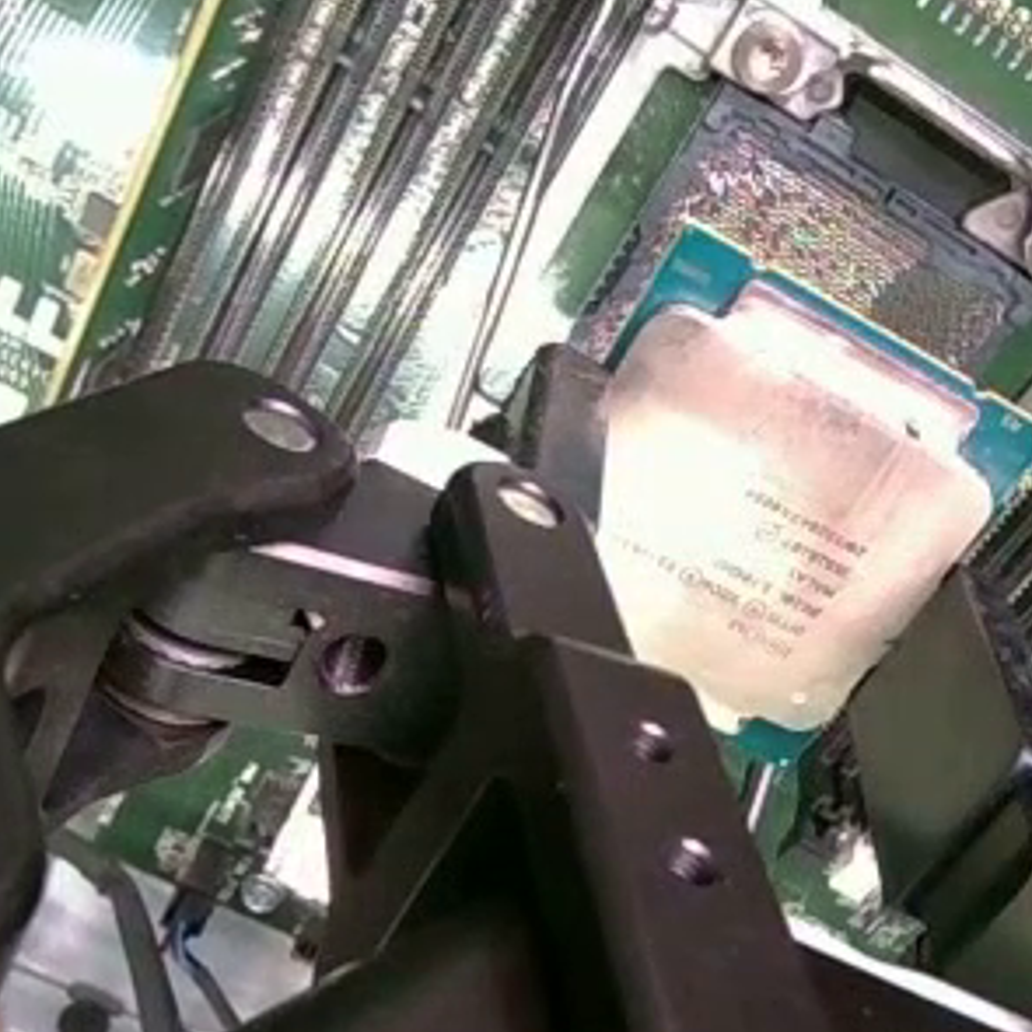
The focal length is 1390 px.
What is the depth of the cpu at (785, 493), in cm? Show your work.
True size: about 4.5 cm
Edge pixels: (610, 350), (922, 604)
Size in pixels = sqrt((922 - 610)^2 + (604 - 350)^2) = 402 px
Distance = focal length * true size / size in pixels = 1390 * 4.5 / 402 = 15.6 cm
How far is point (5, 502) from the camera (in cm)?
8.6
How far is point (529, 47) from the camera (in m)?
0.173
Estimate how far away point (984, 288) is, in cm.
18.6
